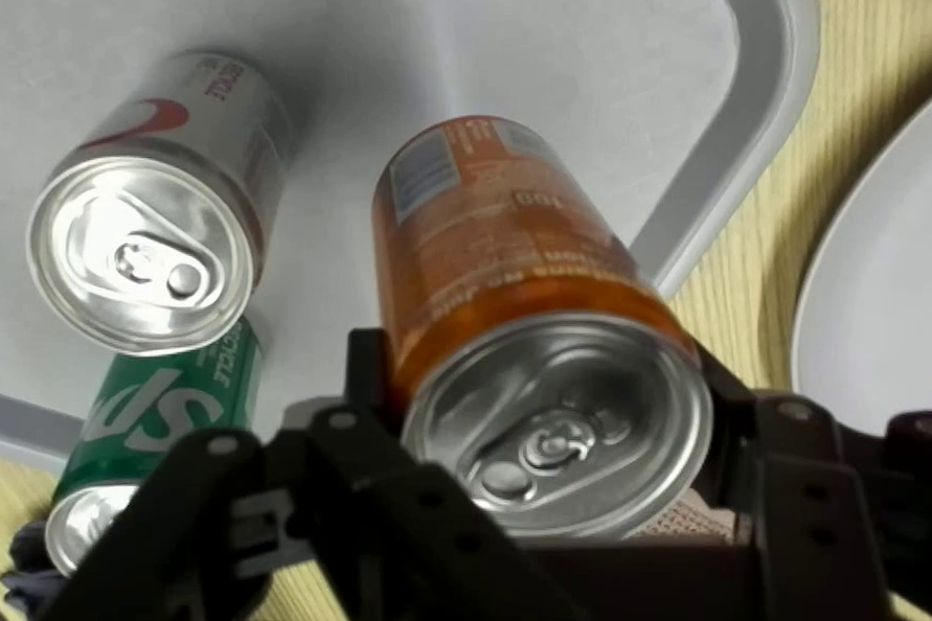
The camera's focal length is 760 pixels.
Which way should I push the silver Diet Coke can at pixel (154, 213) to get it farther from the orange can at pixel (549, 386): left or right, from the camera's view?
left
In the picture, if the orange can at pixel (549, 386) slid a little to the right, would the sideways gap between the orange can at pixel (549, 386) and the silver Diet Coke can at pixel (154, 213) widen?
yes
